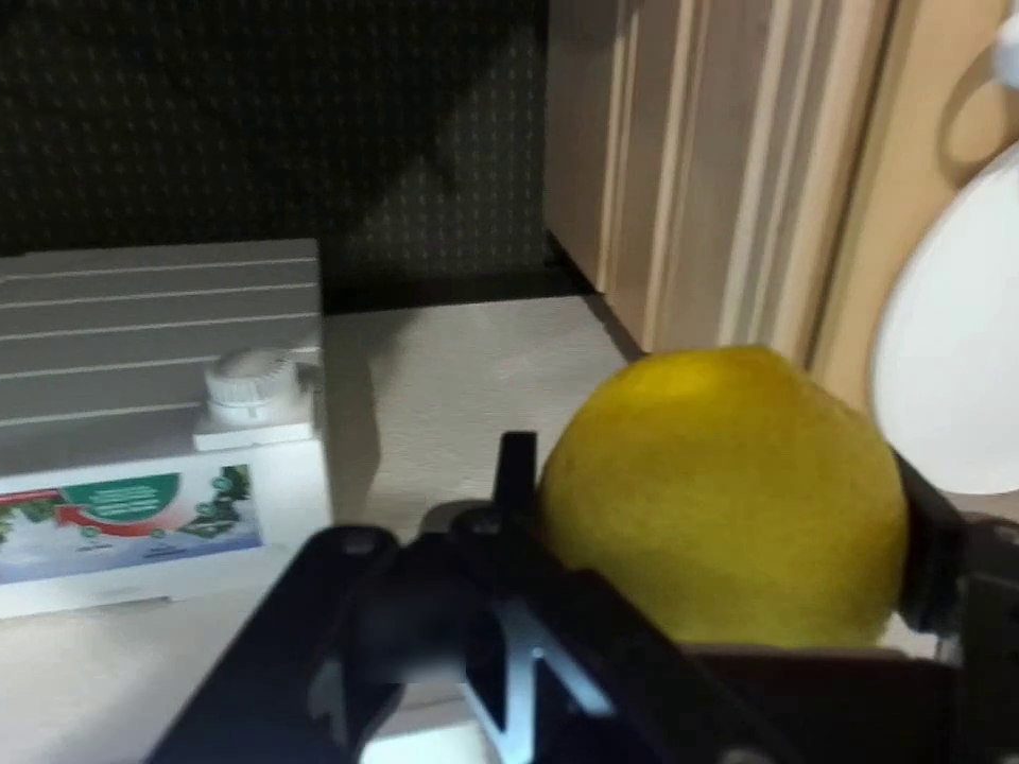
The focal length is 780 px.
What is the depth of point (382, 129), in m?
1.060
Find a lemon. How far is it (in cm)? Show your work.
Position in the image: (719, 510)
Opposite edges: (540, 497), (904, 497)
Apparent size = 904 - 540 = 364 px
True size ≈ 6.3 cm
Depth = focal length * true size / apparent size = 780 * 6.3 / 364 = 13.5 cm
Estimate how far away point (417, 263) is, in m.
1.158
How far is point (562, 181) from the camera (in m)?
1.041
